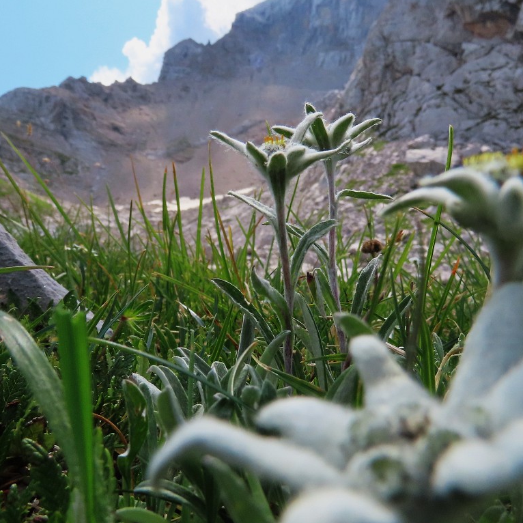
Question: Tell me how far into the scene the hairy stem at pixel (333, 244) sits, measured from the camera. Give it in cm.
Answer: 21

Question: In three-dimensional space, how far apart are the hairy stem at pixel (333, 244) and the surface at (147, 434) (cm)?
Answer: 10

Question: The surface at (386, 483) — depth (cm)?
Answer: 8

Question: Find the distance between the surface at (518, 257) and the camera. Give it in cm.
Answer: 10

